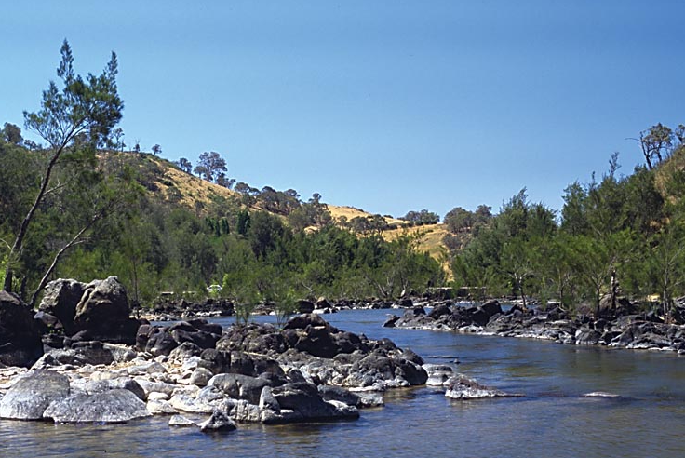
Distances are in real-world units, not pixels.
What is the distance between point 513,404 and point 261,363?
784cm

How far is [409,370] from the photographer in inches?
1093

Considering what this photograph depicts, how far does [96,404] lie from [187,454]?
4557 millimetres

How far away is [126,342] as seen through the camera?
34.6 m

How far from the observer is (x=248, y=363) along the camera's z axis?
79.4 ft

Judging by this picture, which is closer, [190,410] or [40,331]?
[190,410]

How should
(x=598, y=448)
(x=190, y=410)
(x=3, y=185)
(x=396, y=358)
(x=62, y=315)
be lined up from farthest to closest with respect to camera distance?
(x=3, y=185), (x=62, y=315), (x=396, y=358), (x=190, y=410), (x=598, y=448)

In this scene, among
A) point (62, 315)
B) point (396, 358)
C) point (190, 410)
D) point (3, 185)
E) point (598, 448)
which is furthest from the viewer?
point (3, 185)

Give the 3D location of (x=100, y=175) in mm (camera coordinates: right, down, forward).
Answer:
(-12536, -2777, 40435)

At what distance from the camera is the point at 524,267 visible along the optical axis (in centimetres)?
6726

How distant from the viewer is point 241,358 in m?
24.5

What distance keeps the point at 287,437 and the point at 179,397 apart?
458 centimetres

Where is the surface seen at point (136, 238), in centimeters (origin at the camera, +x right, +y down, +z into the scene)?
(-1833, 87, 6926)

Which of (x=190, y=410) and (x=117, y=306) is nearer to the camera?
(x=190, y=410)

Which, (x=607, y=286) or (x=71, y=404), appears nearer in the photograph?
(x=71, y=404)

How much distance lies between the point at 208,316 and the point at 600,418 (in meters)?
57.9

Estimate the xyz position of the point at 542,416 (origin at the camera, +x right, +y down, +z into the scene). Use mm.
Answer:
(5596, 5256, 21741)

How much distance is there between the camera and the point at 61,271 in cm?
5508

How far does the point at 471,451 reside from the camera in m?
17.6

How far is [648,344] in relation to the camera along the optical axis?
134 ft

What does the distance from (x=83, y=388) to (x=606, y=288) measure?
142 feet

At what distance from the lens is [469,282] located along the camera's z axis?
253 ft

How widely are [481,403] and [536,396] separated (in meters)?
2.76
